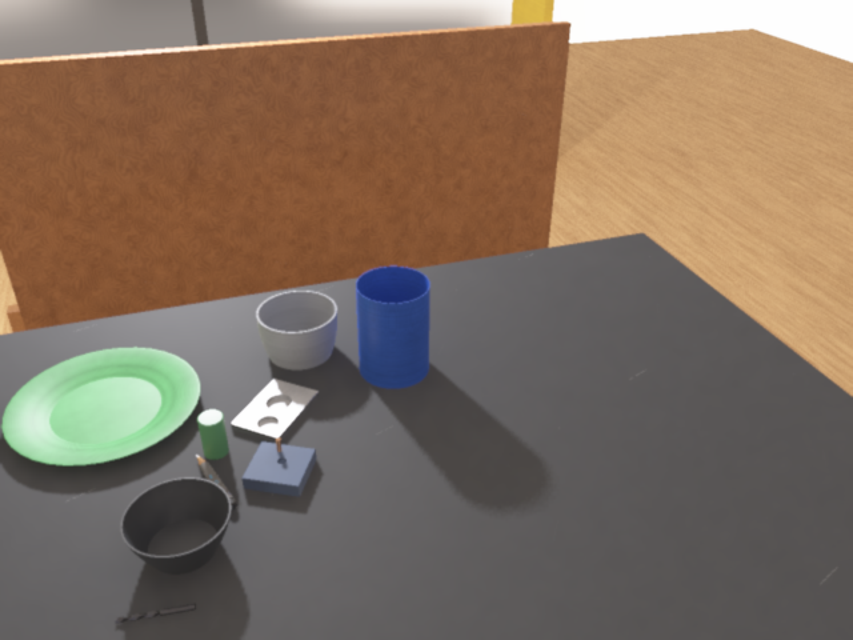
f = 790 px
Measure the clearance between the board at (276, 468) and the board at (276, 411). 0.016 meters
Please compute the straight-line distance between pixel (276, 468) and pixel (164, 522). 0.122 meters
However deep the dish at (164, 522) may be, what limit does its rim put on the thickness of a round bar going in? 0.097 meters
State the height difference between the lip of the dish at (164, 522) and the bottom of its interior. 0.040 meters
